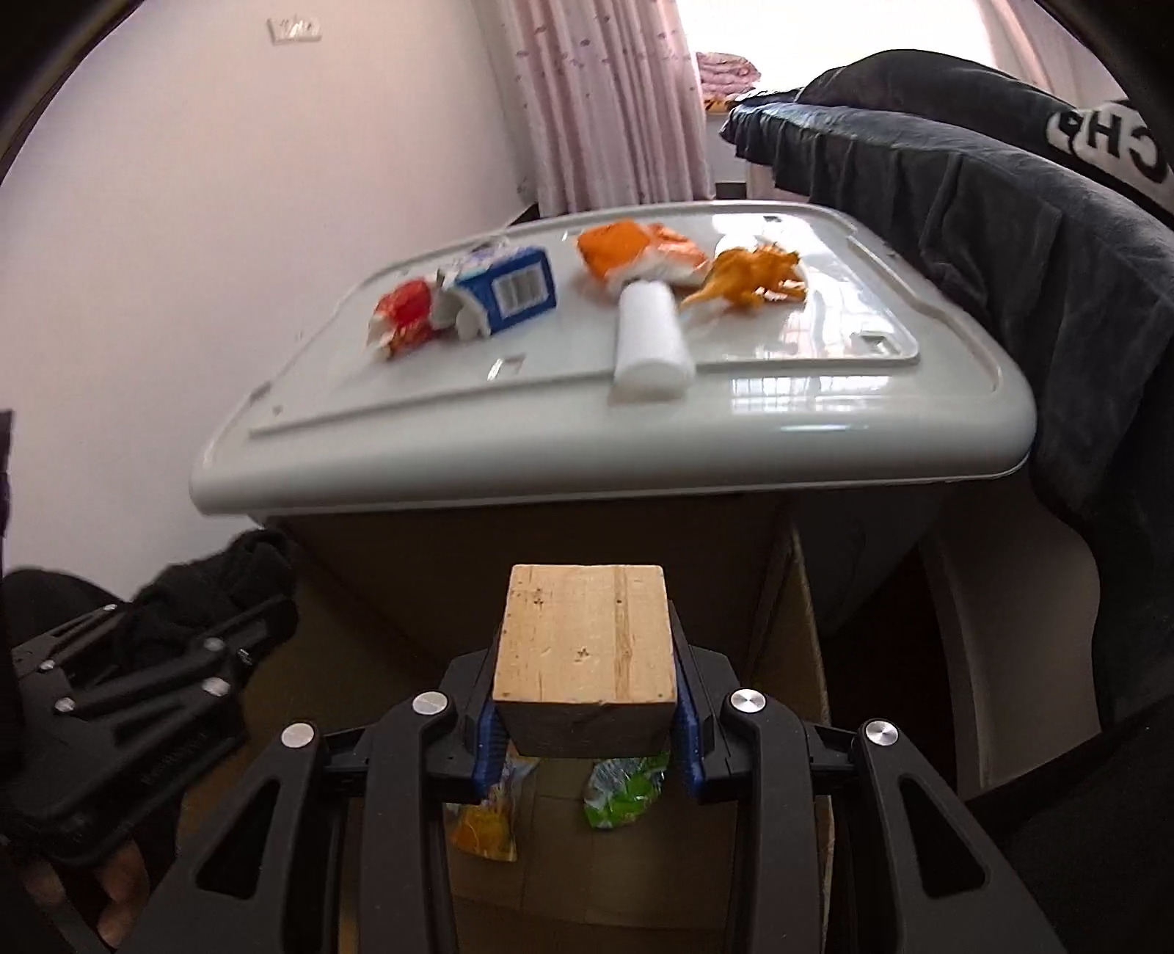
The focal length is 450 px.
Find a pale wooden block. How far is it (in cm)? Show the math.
Location: (587, 630)
Endpoints: (494, 662), (675, 662)
Size in the image = 675 - 494 = 181 px
Real size ≈ 3.5 cm
Distance = focal length × real size / size in the image = 450 × 3.5 / 181 = 8.7 cm
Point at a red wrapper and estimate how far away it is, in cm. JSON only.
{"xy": [403, 312], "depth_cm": 31.0}
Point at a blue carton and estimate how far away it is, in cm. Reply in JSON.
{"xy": [507, 290], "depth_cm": 28.3}
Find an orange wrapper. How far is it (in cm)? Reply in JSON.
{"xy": [483, 821], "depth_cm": 35.1}
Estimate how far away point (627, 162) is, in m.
1.522
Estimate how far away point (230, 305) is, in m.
0.516
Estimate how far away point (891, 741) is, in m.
0.058
